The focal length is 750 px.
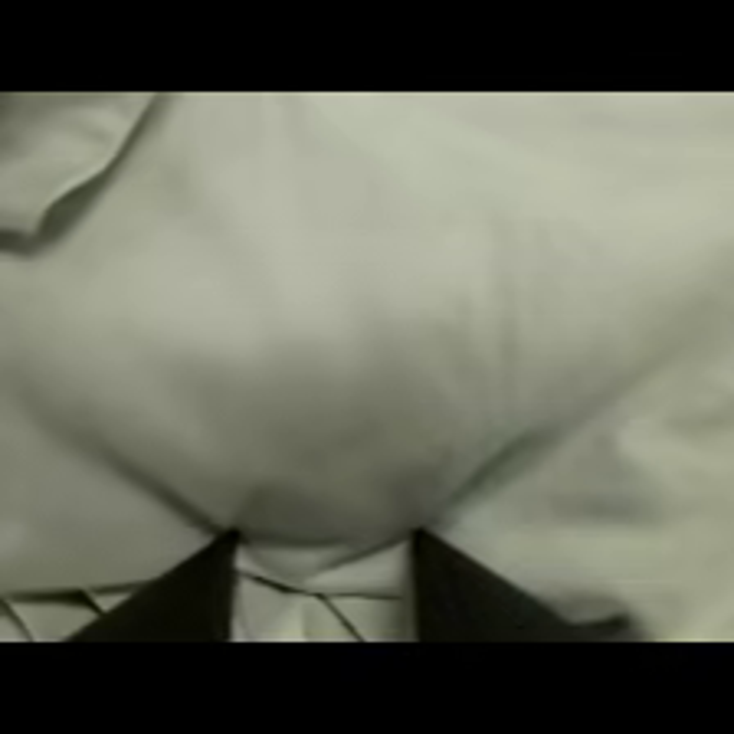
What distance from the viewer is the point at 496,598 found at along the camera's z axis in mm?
151
